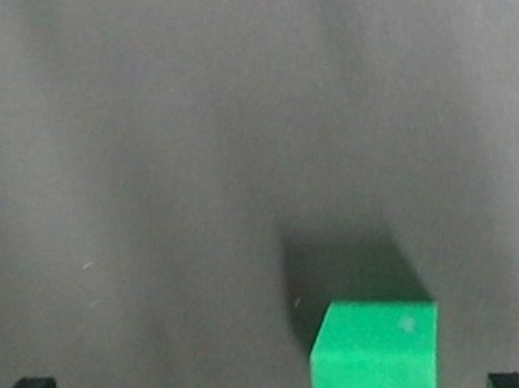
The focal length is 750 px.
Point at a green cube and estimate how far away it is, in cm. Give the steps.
Location: (375, 356)
Endpoints: (313, 387), (437, 387)
Size in the image = 437 - 313 = 124 px
Real size: about 3.4 cm
Distance from the camera = focal length * real size / size in the image = 750 * 3.4 / 124 = 20.6 cm
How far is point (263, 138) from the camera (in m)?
0.231
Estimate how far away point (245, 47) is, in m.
0.226
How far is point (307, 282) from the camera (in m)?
0.238
